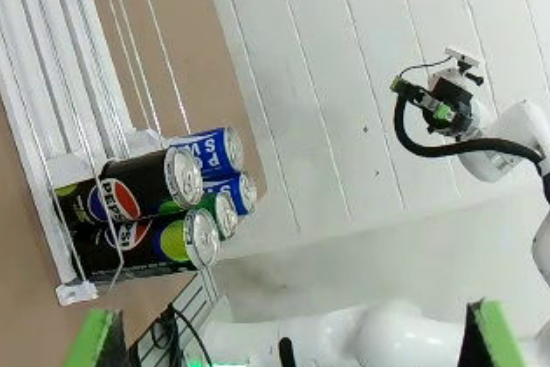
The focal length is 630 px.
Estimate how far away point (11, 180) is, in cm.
56.5
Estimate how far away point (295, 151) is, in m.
2.062
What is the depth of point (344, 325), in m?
1.035
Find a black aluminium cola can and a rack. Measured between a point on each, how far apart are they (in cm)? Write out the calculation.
Black aluminium cola can: pixel (138, 184), depth ≈ 54.9 cm
Rack: pixel (60, 88), depth ≈ 65.7 cm
Offset in the image plane ≈ 13.6 cm
Depth offset = 65.7 - 54.9 = 10.8 cm
Total distance = sqrt(offset in the image plane^2 + depth offset^2) = sqrt(13.6^2 + 10.8^2) = 17.4 cm
